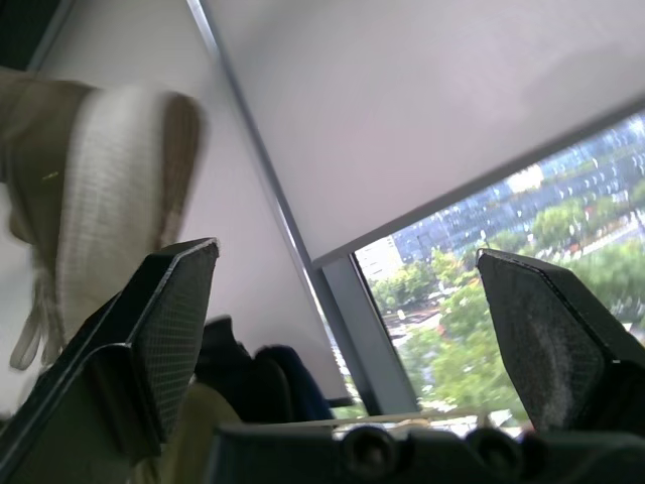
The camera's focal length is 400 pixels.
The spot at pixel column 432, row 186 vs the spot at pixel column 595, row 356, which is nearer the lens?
The spot at pixel column 595, row 356.
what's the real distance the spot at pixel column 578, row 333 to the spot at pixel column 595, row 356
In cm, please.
About 0.5 cm.
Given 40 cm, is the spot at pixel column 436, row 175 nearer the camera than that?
No.
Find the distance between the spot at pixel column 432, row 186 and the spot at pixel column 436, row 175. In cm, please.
About 2.5 cm.
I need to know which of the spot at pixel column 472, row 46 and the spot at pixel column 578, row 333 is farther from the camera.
The spot at pixel column 472, row 46.
